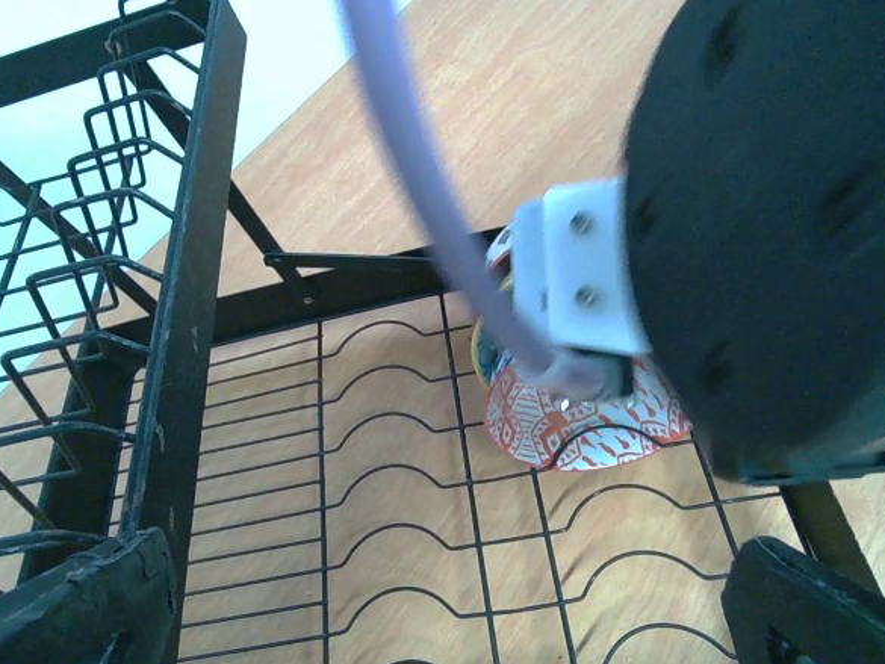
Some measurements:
State the distance between the gripper fingertips and the dish rack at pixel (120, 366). I need it in cm. 42.1 centimetres
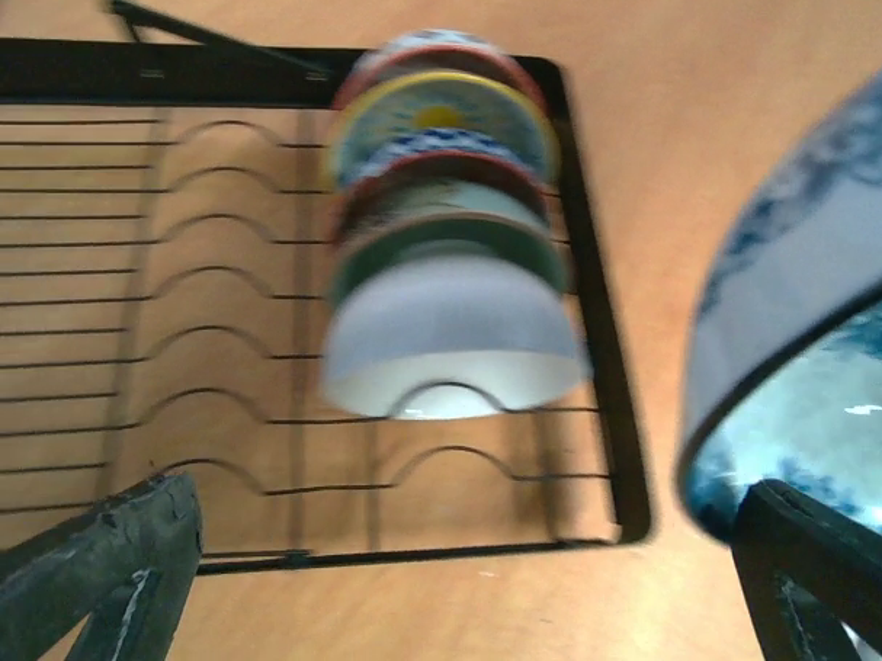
State the distance between the gripper fingertips and the dish rack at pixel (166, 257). I need it in cm. 30.9 centimetres
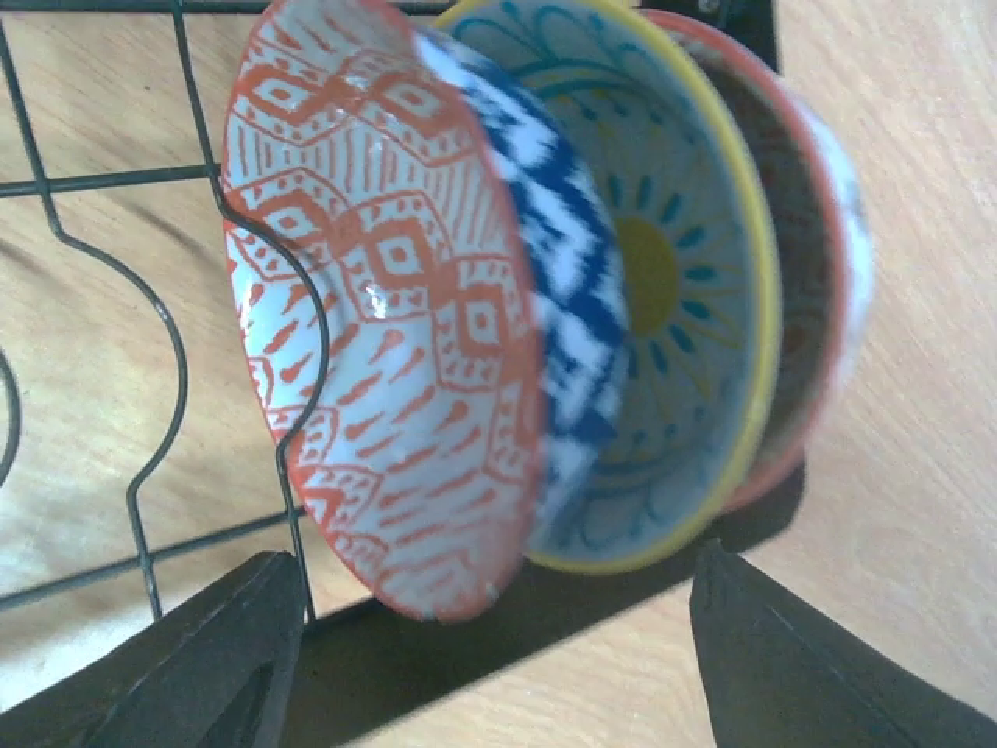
State the distance between the gripper fingertips and the yellow-rimmed bowl at pixel (659, 141). I need it in cm. 10.3 centimetres
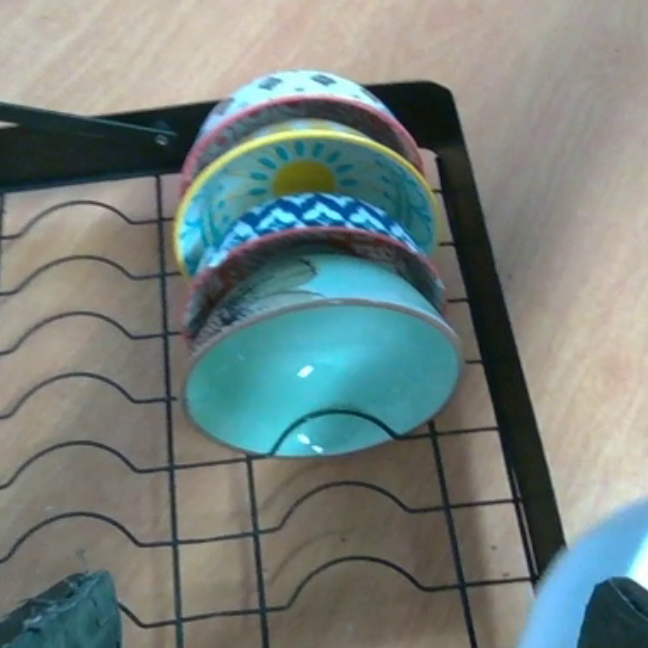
State the distance between the gripper fingertips and the yellow-rimmed bowl at pixel (286, 162). I need it in cm. 26.7 centimetres
